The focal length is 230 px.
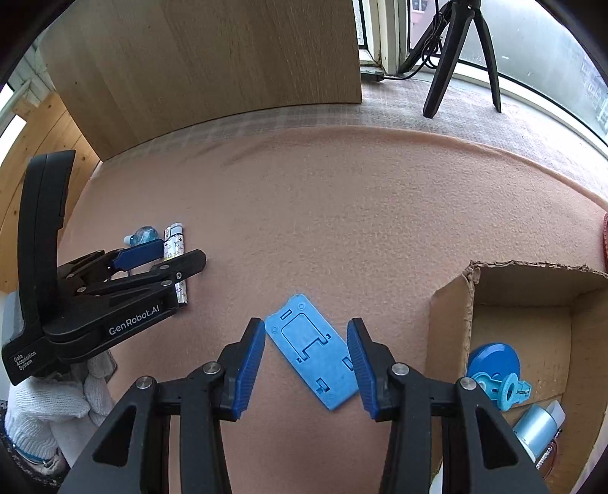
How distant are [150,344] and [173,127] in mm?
303

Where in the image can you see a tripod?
(450, 52)

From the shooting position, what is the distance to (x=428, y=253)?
0.147m

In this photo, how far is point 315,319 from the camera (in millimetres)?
142

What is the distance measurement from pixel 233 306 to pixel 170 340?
6.7 cm

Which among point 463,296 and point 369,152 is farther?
point 369,152

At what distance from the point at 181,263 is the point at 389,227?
0.151m

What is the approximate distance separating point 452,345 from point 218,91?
33.6cm

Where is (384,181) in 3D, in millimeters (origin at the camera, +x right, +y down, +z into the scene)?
(63, -64, 172)

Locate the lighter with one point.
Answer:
(175, 250)

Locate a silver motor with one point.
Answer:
(539, 425)

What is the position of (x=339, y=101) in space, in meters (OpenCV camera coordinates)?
(0.039, -0.184, 0.220)

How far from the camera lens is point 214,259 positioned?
0.177 metres

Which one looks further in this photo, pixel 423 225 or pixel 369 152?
pixel 369 152

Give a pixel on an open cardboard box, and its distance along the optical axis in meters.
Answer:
(452, 304), 0.098 meters

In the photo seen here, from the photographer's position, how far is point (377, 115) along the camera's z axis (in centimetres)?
20.6

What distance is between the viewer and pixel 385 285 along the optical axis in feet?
0.477

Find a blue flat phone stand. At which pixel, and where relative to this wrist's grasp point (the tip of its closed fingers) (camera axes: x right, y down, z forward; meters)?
[312, 355], offset (0.003, 0.021, 0.005)

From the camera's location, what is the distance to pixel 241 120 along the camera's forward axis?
24.4 cm

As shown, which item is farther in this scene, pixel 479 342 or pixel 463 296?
pixel 479 342

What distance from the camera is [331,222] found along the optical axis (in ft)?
0.553

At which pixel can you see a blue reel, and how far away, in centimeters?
(494, 360), 9.6 centimeters

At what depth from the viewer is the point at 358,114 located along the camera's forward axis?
211 millimetres
